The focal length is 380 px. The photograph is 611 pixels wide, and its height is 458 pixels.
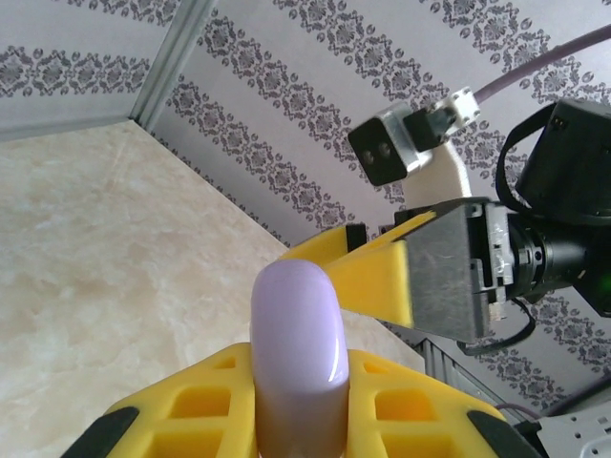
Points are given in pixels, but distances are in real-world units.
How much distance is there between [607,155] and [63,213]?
50.4 cm

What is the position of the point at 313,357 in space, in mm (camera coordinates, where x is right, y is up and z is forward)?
(3, -24, 71)

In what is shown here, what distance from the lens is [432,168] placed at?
221mm

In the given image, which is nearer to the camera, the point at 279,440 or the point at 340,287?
the point at 279,440

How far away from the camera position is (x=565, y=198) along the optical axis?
21.2cm

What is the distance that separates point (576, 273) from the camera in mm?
238

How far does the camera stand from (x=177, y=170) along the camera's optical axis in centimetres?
65.9

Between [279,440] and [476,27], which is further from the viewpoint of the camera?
[476,27]

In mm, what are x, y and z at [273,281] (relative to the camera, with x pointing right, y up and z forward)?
(-6, -11, 82)

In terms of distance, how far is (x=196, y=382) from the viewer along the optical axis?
72 millimetres

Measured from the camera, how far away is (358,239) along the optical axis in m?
0.253

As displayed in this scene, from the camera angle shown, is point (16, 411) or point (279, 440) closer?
point (279, 440)

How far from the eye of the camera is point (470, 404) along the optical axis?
0.065 meters

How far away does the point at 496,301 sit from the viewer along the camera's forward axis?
180 millimetres

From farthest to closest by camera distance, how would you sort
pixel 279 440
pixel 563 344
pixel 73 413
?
pixel 563 344 > pixel 73 413 > pixel 279 440

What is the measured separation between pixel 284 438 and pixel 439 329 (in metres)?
0.103

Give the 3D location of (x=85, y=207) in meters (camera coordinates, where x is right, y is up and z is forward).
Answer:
(-0.269, 0.031, 0.469)

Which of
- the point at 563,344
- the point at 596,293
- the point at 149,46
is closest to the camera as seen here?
the point at 596,293

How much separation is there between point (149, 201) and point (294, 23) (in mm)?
377

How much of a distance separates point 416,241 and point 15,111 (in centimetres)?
57.7

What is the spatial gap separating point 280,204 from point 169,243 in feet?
0.920

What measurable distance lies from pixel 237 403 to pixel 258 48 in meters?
0.684

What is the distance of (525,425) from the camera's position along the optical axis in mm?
459
